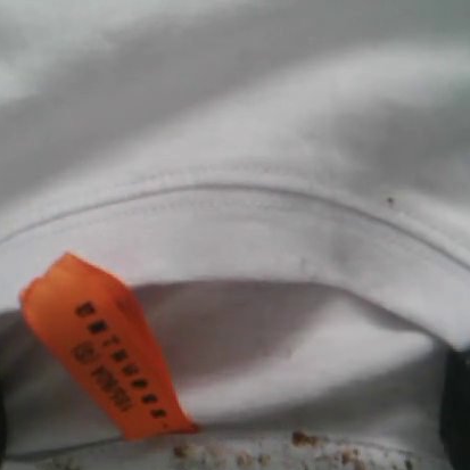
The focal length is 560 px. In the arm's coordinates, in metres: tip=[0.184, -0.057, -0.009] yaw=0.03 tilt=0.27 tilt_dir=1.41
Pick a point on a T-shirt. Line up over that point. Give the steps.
T-shirt: at (404, 170)
Going straight down, the gripper lands at: (222, 397)
Offset right in the image ≈ 0.035 m
Offset up in the image ≈ 0.048 m
Image right, in the arm's axes = (cos(yaw), sin(yaw)) = (cos(0.03), sin(0.03)) = (1.000, 0.030)
Image up, in the arm's axes = (-sin(yaw), cos(yaw)) = (-0.030, 1.000)
Move = offset right × image right + offset up × image up = 0.035 × (1.000, 0.030) + 0.048 × (-0.030, 1.000) = (0.034, 0.049) m
New position = tip + move = (0.184, -0.057) + (0.034, 0.049) = (0.218, -0.008) m
Distance to move = √(0.034² + 0.049²) = 0.060 m
Lined up before the move (within 0.02 m)? 0.060 ≥ 0.02, so no
